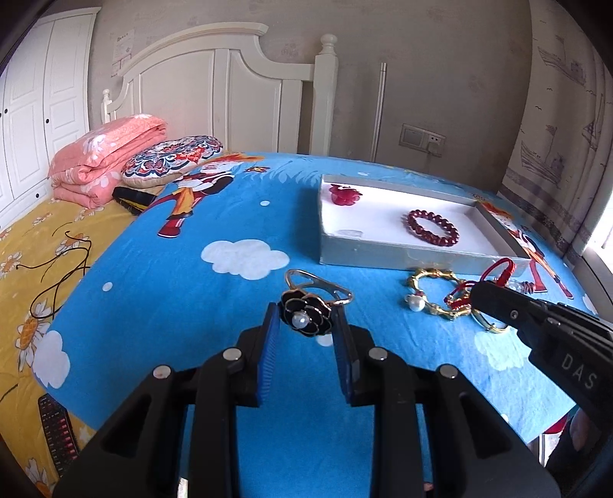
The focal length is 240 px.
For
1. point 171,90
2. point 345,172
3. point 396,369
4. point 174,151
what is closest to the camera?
point 396,369

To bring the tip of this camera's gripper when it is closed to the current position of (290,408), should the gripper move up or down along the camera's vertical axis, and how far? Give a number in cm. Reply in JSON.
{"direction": "down", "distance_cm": 5.9}

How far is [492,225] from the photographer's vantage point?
0.980ft

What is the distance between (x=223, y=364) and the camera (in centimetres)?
7.2

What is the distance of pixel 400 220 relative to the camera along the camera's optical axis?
304 millimetres

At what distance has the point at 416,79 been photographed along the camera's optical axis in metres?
0.612

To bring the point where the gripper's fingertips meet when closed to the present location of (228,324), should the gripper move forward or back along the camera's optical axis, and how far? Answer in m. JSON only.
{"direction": "forward", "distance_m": 0.034}

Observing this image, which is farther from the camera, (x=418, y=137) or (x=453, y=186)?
(x=418, y=137)

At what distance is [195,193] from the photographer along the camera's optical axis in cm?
33.7

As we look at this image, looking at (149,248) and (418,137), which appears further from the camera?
(418,137)

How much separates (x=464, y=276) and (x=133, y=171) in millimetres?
807

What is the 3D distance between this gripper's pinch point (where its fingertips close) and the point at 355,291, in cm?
8.3

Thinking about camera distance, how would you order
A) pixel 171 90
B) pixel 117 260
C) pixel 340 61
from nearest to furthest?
1. pixel 117 260
2. pixel 340 61
3. pixel 171 90

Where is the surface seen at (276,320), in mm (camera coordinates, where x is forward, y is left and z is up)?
(111, 14, -33)

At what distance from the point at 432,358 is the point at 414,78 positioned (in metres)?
0.896

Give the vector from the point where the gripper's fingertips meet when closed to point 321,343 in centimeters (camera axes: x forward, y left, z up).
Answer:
(2.8, -1.1, -3.0)

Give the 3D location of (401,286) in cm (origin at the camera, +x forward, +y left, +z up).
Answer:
(20.8, -9.0, -3.3)

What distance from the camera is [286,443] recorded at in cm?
10.1

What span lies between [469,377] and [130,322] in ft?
0.900

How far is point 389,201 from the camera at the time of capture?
0.338 metres

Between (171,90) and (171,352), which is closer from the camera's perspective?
(171,352)

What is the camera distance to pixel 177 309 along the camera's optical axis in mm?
169

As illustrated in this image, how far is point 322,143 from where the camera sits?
2.626ft

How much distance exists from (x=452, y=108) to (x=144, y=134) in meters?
1.306

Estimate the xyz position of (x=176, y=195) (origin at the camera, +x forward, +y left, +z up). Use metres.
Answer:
(0.330, 0.206, 0.091)

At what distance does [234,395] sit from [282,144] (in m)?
0.930

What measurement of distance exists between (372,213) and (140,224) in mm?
320
